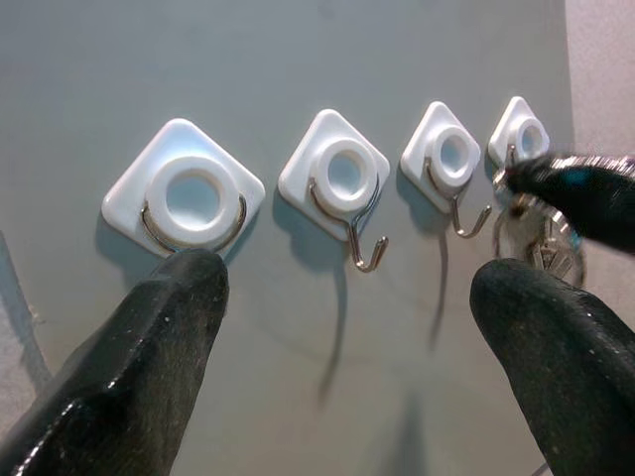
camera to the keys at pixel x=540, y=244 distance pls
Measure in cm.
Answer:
The keys at pixel x=540, y=244 sits about 23 cm away.
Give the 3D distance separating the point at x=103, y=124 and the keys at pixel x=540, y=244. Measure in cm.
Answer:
I get 22 cm.
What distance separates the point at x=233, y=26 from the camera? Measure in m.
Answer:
It's about 0.14 m away.
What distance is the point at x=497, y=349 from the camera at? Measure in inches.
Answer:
It's roughly 4 in from the lens.
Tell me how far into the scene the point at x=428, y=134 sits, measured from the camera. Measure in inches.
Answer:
Roughly 7 in from the viewpoint.
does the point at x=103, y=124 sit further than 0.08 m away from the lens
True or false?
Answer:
True.
